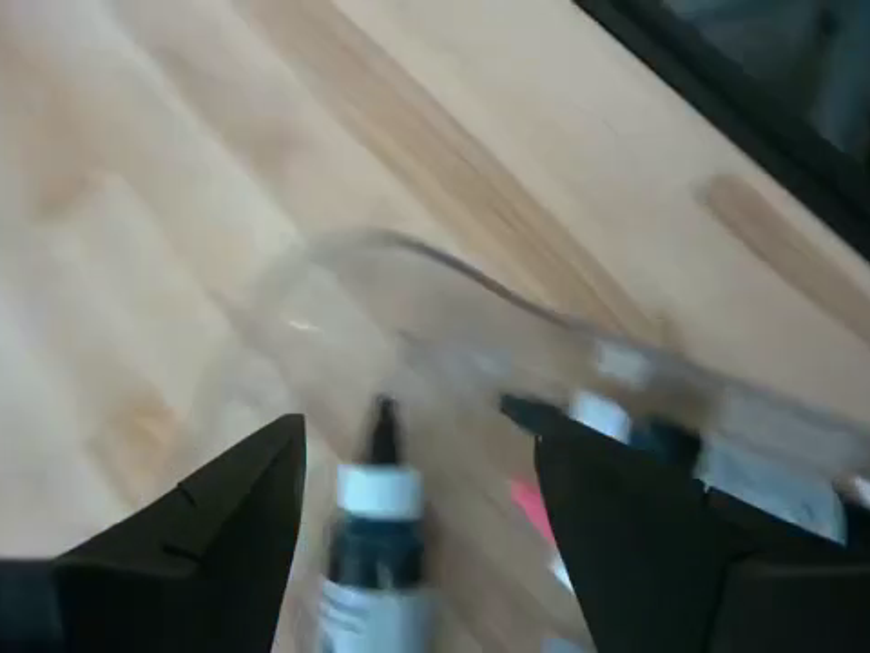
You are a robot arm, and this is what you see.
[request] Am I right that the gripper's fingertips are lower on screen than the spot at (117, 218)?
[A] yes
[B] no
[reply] A
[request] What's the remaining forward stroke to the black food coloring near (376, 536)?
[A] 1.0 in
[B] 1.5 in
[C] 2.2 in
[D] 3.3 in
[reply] C
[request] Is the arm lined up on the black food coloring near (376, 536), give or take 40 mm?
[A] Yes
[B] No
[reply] B
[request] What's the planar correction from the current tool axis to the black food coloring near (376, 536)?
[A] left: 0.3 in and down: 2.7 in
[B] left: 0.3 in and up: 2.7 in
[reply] A
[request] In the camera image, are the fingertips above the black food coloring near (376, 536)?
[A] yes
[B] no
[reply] A
